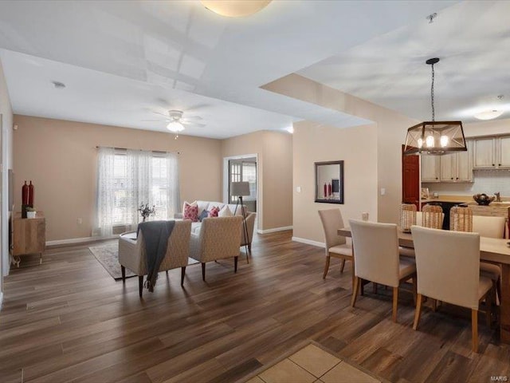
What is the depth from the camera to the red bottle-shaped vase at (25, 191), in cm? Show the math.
Edges: (25, 180), (25, 206)
True size parallel to the image plane ≈ 42.4 cm
Size in pixels = 206 − 180 = 26 px
Focal length ≈ 270 px
Depth = focal length × true size / size in pixels = 270 × 42.4 / 26 = 440.3 cm
